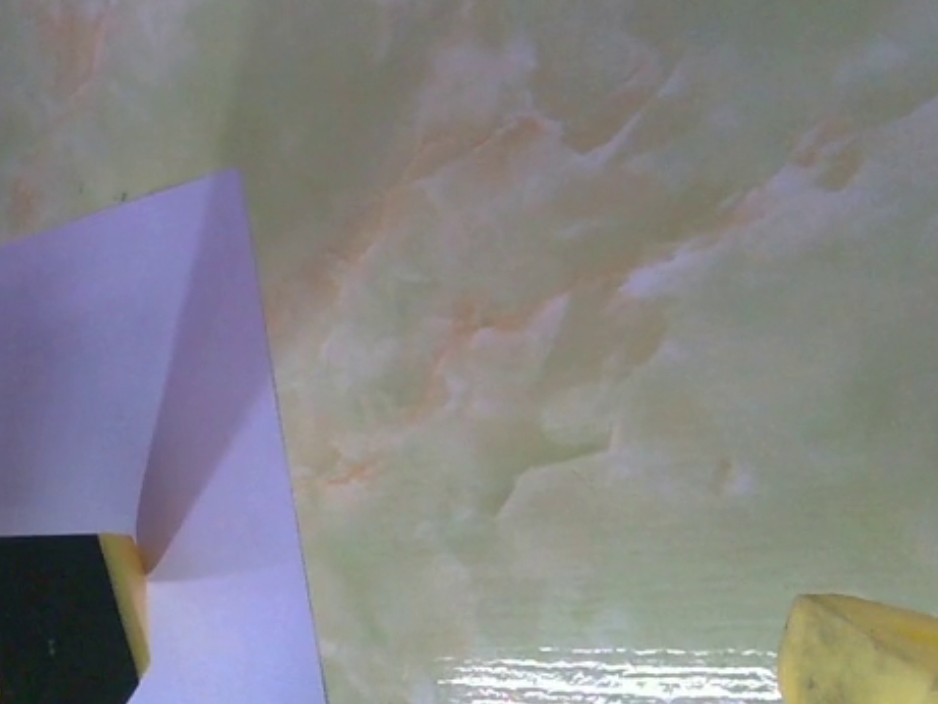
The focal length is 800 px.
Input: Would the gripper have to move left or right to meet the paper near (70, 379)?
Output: My answer: left.
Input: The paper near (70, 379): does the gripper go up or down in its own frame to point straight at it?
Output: It's down in the gripper's frame.
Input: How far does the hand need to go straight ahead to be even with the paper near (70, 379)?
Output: About 5.0 in along the axis.
